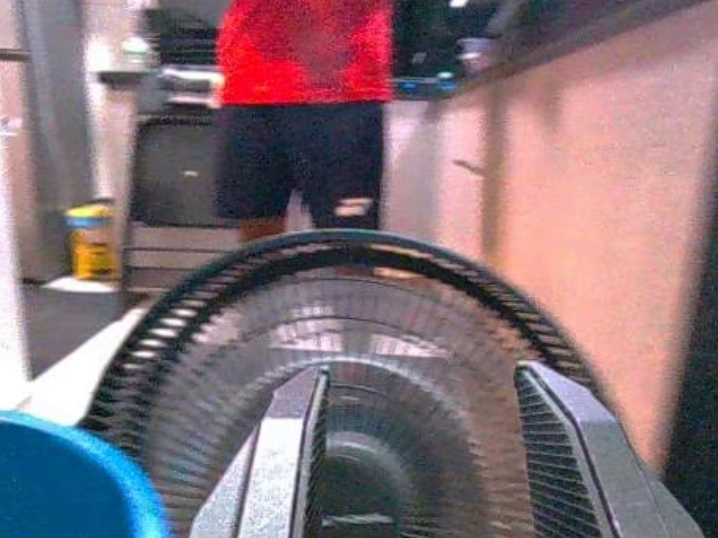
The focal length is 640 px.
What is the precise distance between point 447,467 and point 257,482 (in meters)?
0.305

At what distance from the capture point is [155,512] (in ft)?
0.891

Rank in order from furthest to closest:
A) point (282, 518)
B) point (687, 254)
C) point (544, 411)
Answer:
point (687, 254) > point (544, 411) > point (282, 518)

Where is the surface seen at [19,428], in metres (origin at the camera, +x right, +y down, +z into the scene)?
(-0.191, 0.090, 0.353)

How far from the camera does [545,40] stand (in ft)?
3.111

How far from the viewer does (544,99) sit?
36.77 inches

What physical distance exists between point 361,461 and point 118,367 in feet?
0.526

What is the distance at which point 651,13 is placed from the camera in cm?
58.3

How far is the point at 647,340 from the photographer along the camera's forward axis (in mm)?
536

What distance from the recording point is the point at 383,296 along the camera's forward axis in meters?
0.393

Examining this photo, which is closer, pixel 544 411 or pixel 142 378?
pixel 544 411

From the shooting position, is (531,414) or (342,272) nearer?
(531,414)

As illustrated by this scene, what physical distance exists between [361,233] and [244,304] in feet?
0.284

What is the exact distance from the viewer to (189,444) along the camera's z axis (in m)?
0.382

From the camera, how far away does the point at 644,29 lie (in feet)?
1.959

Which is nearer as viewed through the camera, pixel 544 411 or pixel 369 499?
pixel 544 411

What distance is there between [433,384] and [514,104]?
2.787 ft

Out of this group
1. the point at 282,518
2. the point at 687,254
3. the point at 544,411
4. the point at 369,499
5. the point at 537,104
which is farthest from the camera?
the point at 537,104

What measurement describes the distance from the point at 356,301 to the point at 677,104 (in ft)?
1.038

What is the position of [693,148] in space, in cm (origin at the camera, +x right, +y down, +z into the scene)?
(24.9, -8.9, 48.4)

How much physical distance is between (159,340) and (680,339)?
0.372 m

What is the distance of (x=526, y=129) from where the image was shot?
1018 mm

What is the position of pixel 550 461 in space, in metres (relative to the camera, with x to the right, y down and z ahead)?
(0.027, 0.028, 0.091)
